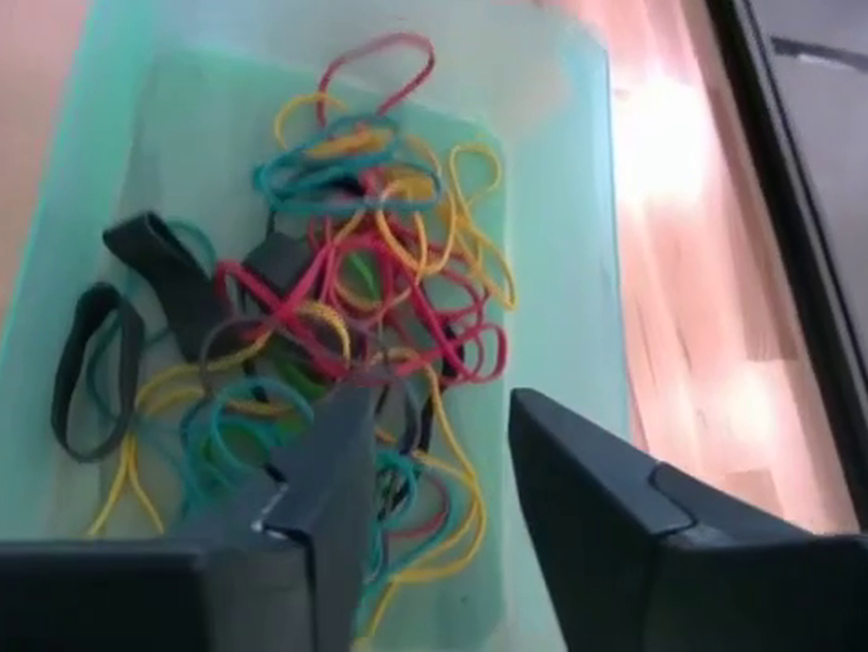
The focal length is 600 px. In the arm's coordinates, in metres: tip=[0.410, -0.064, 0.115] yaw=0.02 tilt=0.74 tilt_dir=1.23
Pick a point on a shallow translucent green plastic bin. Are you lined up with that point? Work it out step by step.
Shallow translucent green plastic bin: pixel (518, 81)
Spot straight below the gripper: (324, 470)
Offset right in the image ≈ 0.077 m
Offset up in the image ≈ 0.171 m
Image right, in the arm's axes = (cos(yaw), sin(yaw)) = (cos(0.02), sin(0.02)) = (1.000, 0.020)
Image up, in the arm's axes = (-sin(yaw), cos(yaw)) = (-0.020, 1.000)
Move = offset right × image right + offset up × image up = 0.077 × (1.000, 0.020) + 0.171 × (-0.020, 1.000) = (0.074, 0.173) m
New position = tip + move = (0.410, -0.064) + (0.074, 0.173) = (0.484, 0.109) m
Length of the move = √(0.074² + 0.173²) = 0.188 m
Lined up (within 0.02 m)? 0.188 ≥ 0.02, so no
